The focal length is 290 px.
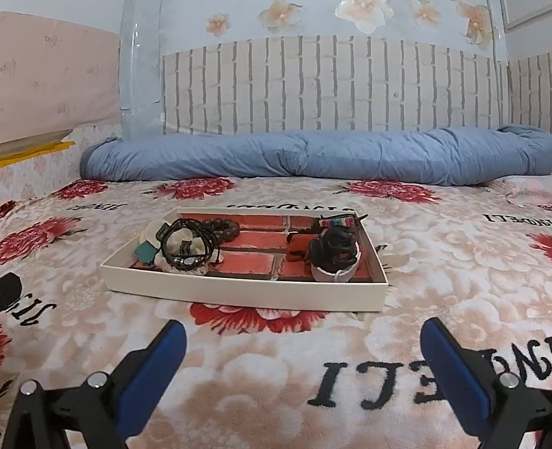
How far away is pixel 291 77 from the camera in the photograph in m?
1.231

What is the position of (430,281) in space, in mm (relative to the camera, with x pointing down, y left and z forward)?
(70, -189, 309)

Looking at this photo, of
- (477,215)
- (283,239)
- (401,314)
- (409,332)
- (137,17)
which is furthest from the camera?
(137,17)

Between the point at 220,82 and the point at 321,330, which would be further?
the point at 220,82

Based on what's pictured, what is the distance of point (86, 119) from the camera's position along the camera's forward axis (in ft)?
3.536

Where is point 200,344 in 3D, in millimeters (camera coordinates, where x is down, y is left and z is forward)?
(106, 70, 235)

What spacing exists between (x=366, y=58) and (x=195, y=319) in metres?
1.327

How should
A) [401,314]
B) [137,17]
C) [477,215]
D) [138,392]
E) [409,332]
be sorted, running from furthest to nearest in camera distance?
[137,17] > [477,215] > [401,314] > [409,332] > [138,392]

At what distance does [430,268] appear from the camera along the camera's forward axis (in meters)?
0.335

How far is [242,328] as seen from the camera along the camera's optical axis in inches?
10.08

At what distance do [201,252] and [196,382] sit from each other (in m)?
0.193

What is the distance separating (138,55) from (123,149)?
68.3 cm

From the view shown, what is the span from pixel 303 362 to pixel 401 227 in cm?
35.2

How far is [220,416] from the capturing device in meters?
0.159

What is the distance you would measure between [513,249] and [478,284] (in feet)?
0.587

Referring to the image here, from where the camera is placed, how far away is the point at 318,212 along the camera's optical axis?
0.491 m

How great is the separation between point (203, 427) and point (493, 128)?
162.3 centimetres

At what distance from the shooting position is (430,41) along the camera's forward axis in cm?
102.6

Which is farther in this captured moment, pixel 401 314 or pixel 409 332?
pixel 401 314

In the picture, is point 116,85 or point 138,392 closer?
point 138,392

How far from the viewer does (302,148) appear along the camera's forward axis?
930 mm

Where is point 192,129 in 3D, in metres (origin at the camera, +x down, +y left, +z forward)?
(-0.495, 0.443, 1.397)

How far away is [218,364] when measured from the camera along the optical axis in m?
0.211
